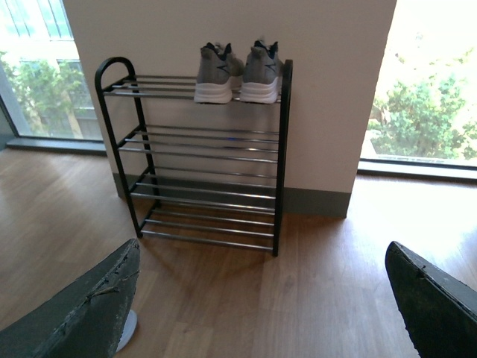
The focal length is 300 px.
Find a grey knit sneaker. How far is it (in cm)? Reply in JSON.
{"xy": [264, 67], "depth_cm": 62.0}
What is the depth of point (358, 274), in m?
0.87
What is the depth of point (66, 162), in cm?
144.6
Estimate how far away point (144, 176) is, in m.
1.10
